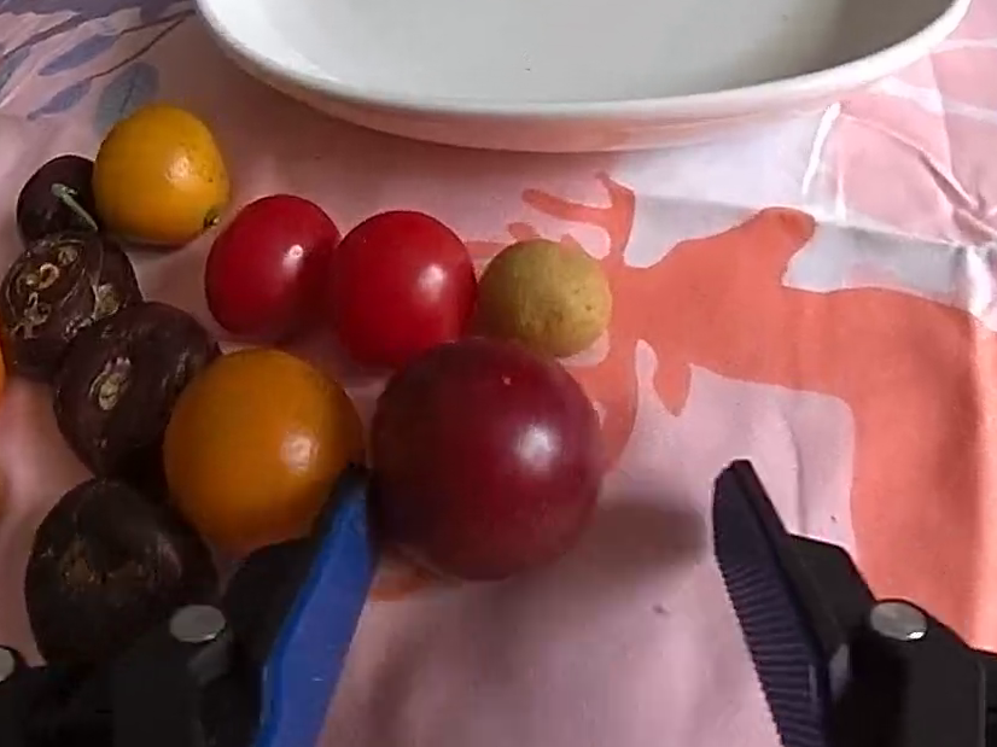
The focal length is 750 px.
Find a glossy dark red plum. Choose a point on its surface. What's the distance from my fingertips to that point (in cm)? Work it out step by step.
Where the fingertips would meet: at (555, 495), depth ~ 12.9 cm
Glossy dark red plum: at (487, 455), depth ~ 10.5 cm
Forward = object depth - fingertip depth = 10.5 - 12.9 = -2.4 cm
Right of the fingertips ~ -1.0 cm
Down from the fingertips ~ -1.3 cm
Distance = sqrt(forward**2 + right**2 + down**2) = sqrt((-2.4)**2 + (-1.0)**2 + (-1.3)**2) = 2.9 cm
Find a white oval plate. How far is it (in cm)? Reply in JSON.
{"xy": [559, 21], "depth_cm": 21.2}
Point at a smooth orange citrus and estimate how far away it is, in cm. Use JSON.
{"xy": [261, 451], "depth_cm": 10.9}
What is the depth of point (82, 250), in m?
0.153
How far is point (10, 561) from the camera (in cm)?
12.5
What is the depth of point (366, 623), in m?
0.121
